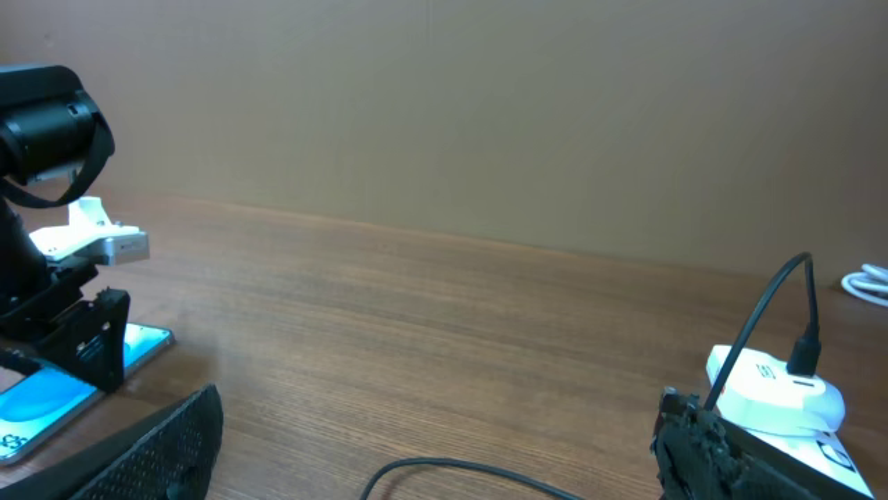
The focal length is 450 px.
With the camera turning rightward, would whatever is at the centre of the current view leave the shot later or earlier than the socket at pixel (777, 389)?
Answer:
earlier
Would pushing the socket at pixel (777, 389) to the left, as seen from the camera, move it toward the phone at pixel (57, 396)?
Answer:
yes
